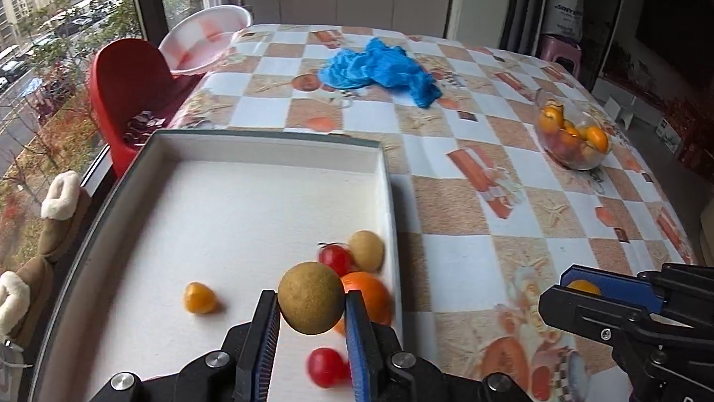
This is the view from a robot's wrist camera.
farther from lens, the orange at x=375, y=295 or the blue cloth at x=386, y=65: blue cloth
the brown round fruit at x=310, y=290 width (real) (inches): 1
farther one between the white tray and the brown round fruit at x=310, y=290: white tray
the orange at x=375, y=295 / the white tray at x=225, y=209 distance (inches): 6
